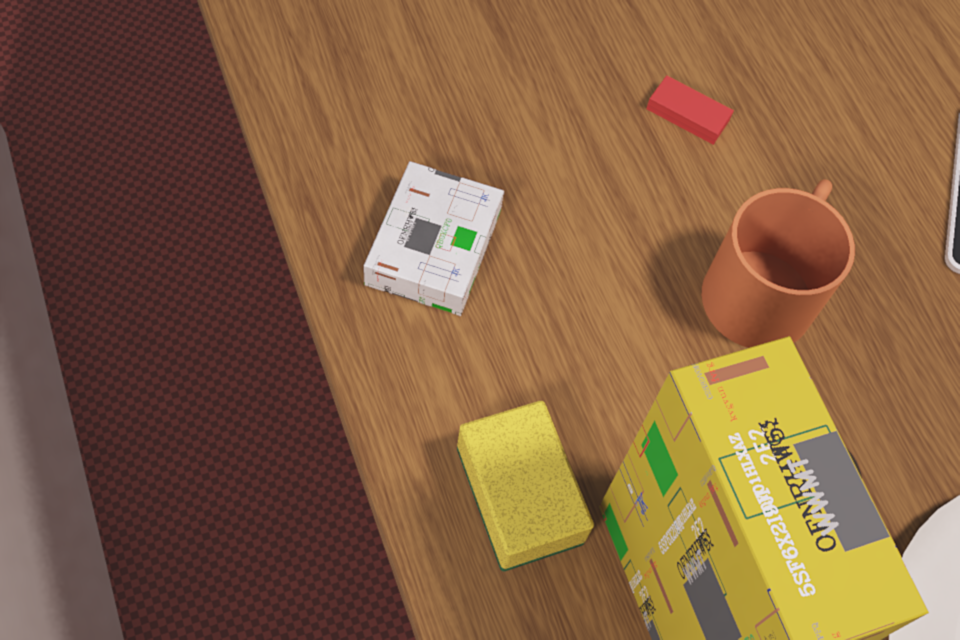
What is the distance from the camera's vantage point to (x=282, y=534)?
1.591m

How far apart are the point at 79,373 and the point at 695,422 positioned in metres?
1.347

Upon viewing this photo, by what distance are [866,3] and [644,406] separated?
0.415m

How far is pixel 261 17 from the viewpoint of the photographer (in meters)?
0.874

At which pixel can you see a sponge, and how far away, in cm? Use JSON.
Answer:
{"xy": [523, 485], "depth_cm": 67.6}

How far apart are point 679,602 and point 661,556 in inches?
1.01

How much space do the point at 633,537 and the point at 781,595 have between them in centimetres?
17.7

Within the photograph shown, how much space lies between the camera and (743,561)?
507 mm

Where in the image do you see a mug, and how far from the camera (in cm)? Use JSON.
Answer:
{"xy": [784, 256], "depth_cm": 79.8}

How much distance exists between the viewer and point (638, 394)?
2.464 ft

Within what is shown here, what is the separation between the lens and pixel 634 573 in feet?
2.219

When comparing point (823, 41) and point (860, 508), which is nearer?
point (860, 508)

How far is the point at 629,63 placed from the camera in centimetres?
87.9

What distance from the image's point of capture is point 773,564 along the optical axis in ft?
1.617

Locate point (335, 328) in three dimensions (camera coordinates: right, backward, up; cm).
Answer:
(-9.6, -75.7, -0.6)

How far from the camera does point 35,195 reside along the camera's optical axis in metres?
1.812

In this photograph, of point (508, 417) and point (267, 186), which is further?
point (267, 186)

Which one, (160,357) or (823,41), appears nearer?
(823,41)

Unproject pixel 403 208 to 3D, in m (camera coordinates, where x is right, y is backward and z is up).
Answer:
(-0.052, -0.772, 0.075)
